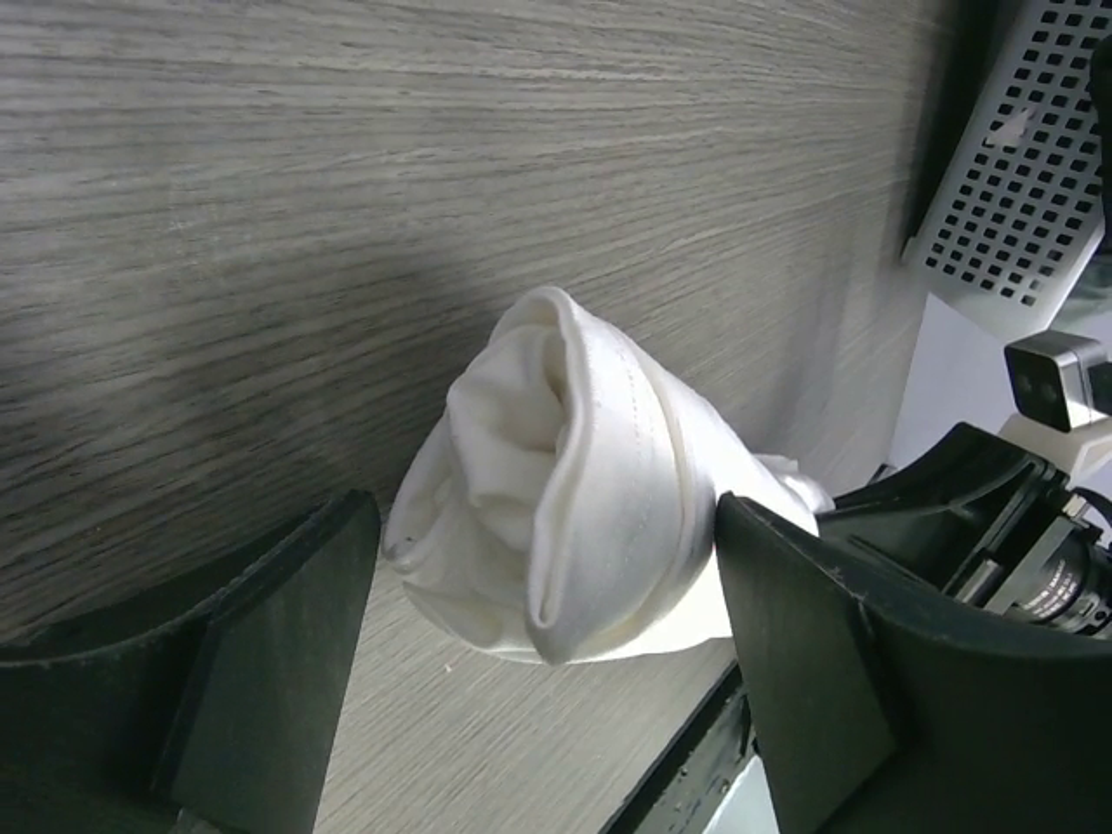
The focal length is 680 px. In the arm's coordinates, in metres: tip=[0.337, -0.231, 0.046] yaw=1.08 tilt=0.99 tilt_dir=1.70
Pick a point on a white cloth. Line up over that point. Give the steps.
White cloth: at (549, 537)
Where the gripper would land: (542, 504)
Offset right in the image ≈ -0.026 m
Offset up in the image ≈ 0.012 m (as if seen from straight overhead; perspective puts the point's pixel below the landing spot)
Image right, in the arm's axes = (cos(yaw), sin(yaw)) = (cos(1.08), sin(1.08)) = (0.471, 0.882)
Image up, in the arm's axes = (-sin(yaw), cos(yaw)) = (-0.882, 0.471)
Move = offset right × image right + offset up × image up = -0.026 × (0.471, 0.882) + 0.012 × (-0.882, 0.471) = (-0.023, -0.017) m
Target = tip + move = (0.337, -0.231) + (-0.023, -0.017) = (0.314, -0.248) m
Distance to move = √((-0.023)² + (-0.017)²) = 0.029 m
Lined up to begin with (within 0.02 m)? 0.029 ≥ 0.02, so no
